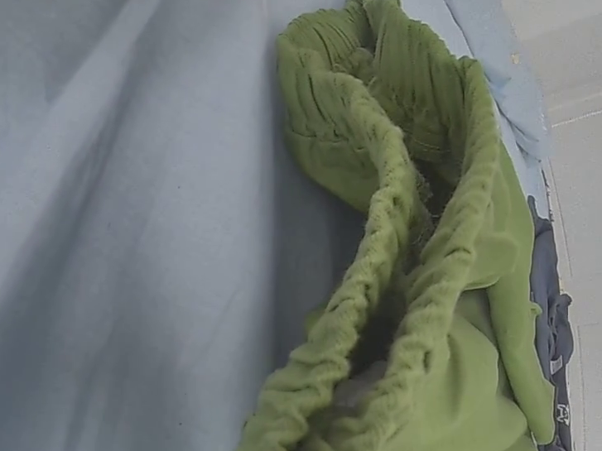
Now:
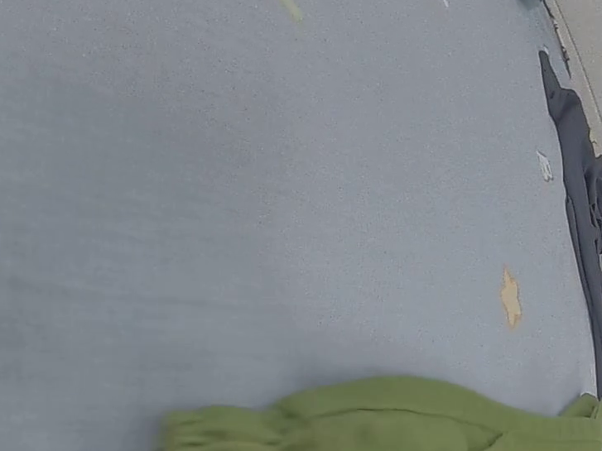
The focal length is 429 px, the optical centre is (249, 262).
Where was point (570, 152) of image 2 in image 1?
[538, 263]
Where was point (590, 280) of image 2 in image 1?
[541, 358]
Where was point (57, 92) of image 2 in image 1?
out of view
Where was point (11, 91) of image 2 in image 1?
out of view
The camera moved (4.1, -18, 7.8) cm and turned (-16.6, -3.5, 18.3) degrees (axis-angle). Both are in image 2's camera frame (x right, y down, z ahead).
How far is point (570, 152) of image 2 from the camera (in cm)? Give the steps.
In image 1: (538, 263)
Lens distortion: too large to triangulate
Depth ≈ 47.2 cm
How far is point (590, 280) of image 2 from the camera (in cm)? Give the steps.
In image 1: (541, 358)
Lens distortion: too large to triangulate
Depth ≈ 43.7 cm
